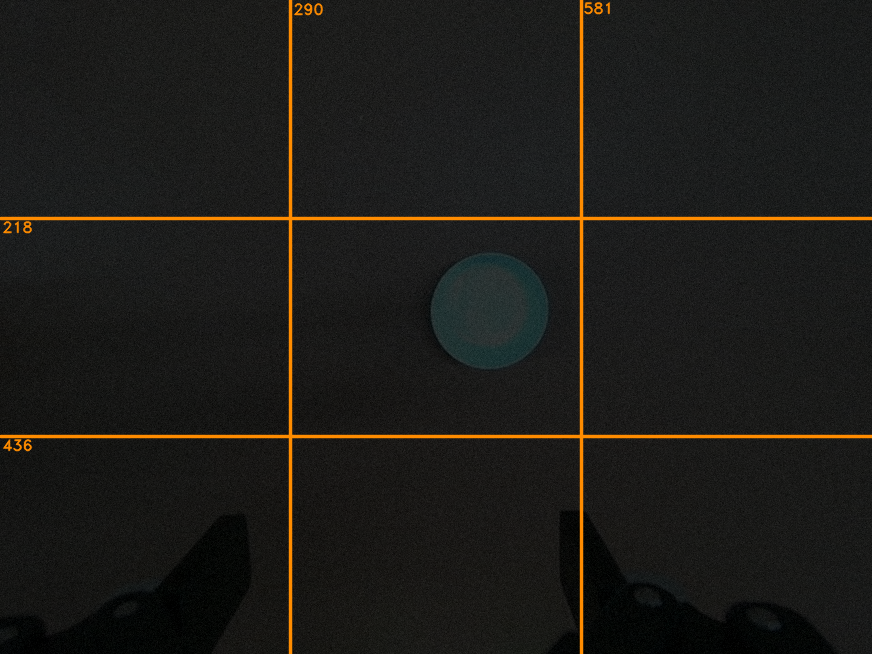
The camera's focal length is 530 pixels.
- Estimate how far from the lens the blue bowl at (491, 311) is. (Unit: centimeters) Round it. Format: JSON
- {"answer_cm": 57}
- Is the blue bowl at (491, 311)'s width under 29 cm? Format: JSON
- {"answer": true}
